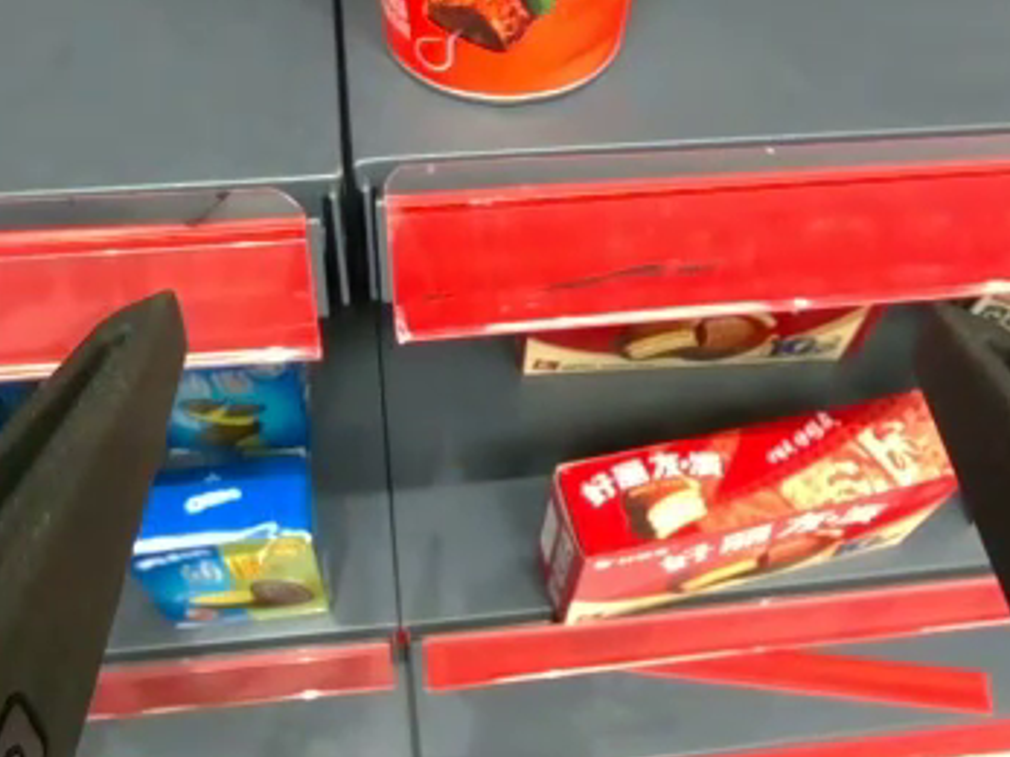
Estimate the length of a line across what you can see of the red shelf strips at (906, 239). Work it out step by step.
True size ≈ 3.8 cm
Edge pixels: (903, 166), (910, 297)
Size in pixels = √((910 - 903)² + (297 - 166)²) = 131 px
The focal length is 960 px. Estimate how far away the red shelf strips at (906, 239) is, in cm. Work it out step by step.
Distance from the camera = focal length · true size / size in pixels = 960 · 3.8 / 131 = 27.8 cm
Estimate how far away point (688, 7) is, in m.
0.277
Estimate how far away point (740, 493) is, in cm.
52.1
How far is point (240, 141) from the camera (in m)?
0.246
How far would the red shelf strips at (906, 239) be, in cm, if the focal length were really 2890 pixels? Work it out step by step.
Distance from the camera = focal length · true size / size in pixels = 2890 · 3.8 / 131 = 83.8 cm
